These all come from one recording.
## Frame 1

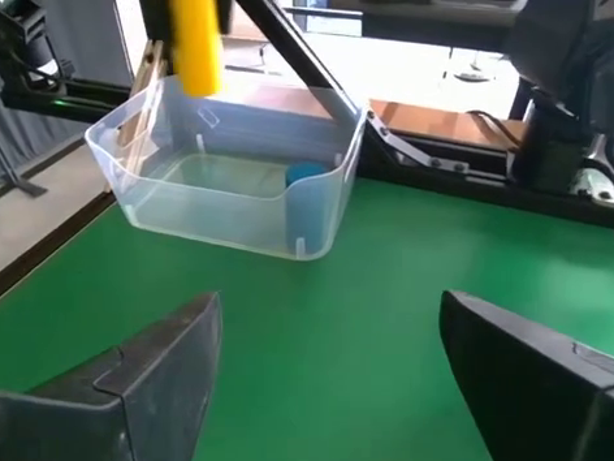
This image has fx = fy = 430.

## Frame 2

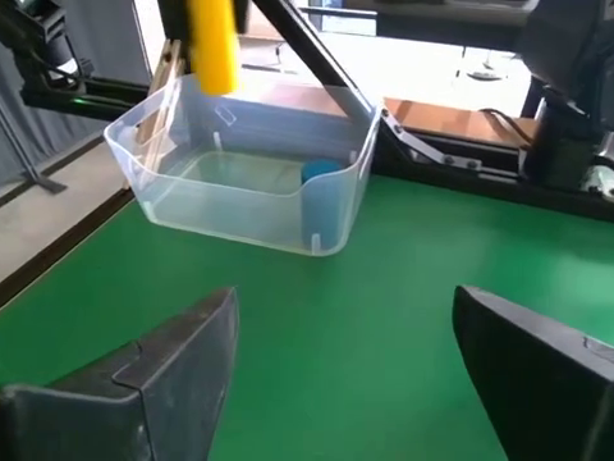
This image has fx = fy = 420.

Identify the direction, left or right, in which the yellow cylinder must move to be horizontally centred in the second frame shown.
right
